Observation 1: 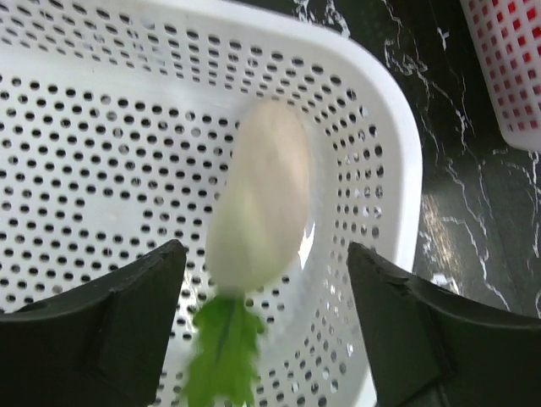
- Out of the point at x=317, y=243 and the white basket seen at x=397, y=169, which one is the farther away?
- The point at x=317, y=243
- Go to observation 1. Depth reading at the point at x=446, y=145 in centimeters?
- 26.1 cm
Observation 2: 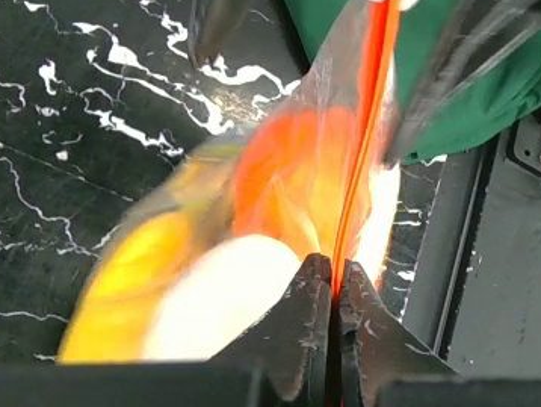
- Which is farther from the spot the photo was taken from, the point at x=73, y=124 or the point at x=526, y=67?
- The point at x=526, y=67
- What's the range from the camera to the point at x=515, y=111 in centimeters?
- 48.2 cm
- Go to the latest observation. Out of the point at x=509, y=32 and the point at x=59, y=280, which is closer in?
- The point at x=509, y=32
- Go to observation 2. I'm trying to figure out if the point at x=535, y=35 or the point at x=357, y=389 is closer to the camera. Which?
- The point at x=357, y=389
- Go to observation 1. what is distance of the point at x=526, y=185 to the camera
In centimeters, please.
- 27.0 cm
